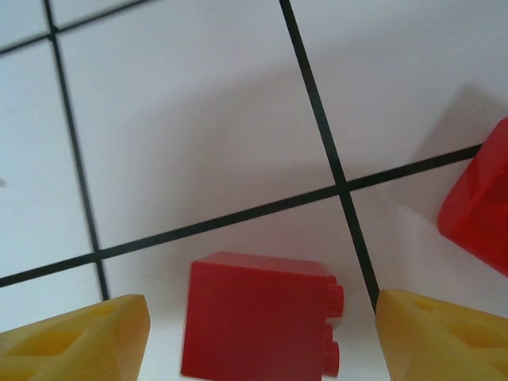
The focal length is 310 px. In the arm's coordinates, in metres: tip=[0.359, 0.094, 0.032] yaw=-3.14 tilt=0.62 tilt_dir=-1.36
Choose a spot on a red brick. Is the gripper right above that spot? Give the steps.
Red brick: at (258, 317)
Going straight down, the gripper lands at: (260, 309)
Error right in the image ~ 0.000 m
Error up in the image ~ 0.000 m
Image right, in the arm's axes = (cos(yaw), sin(yaw)) = (cos(-3.14), sin(-3.14)) = (-1.000, -0.002)
Image up, in the arm's axes = (-sin(yaw), cos(yaw)) = (0.002, -1.000)
Move = error right * image right + error up * image up = 0.000 * (-1.000, -0.002) + 0.000 * (0.002, -1.000) = (0.000, 0.000) m
Goal = tip + move = (0.359, 0.094) + (0.000, 0.000) = (0.359, 0.094) m
Length of the move = sqrt(0.000**2 + 0.000**2) = 0.000 m
Lined up (within 0.02 m)? 0.000 < 0.02, so yes
